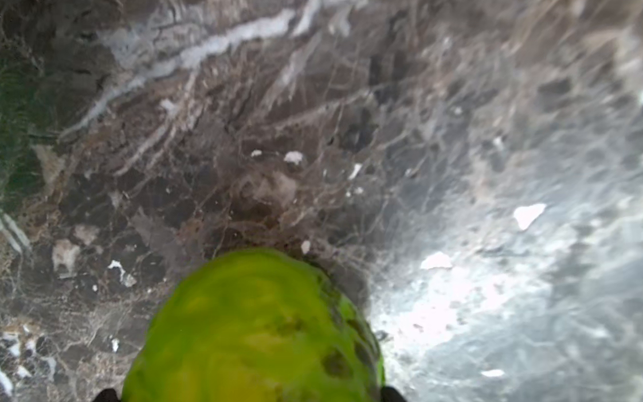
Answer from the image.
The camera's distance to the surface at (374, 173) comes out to 5.0 in.
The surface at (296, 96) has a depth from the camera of 4.8 in.
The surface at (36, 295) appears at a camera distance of 5.7 in.
